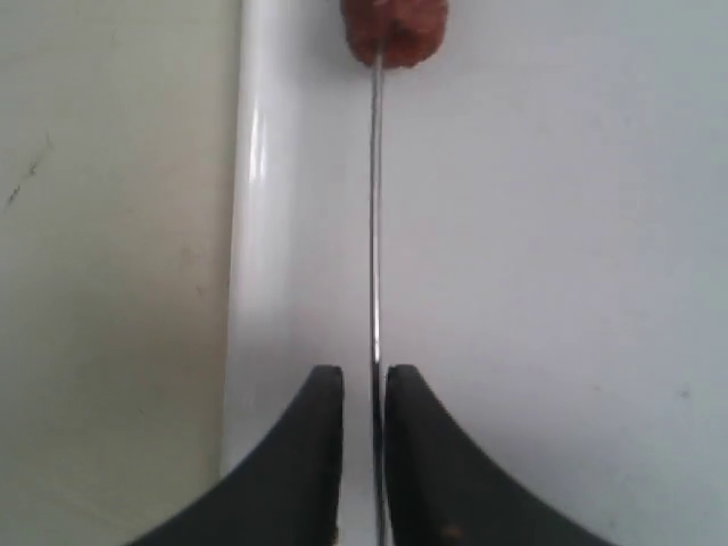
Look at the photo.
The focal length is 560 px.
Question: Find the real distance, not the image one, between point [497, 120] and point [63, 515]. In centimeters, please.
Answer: That's roughly 27.8 cm.

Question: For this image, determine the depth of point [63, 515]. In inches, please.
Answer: Around 10.9 in.

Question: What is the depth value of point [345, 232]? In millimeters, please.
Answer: Point [345, 232] sits about 166 mm away.

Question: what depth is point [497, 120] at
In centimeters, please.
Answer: The depth is 13.7 cm.

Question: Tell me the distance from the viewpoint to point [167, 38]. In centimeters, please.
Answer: That's 21.7 cm.

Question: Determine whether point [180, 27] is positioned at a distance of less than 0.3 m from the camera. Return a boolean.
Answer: True

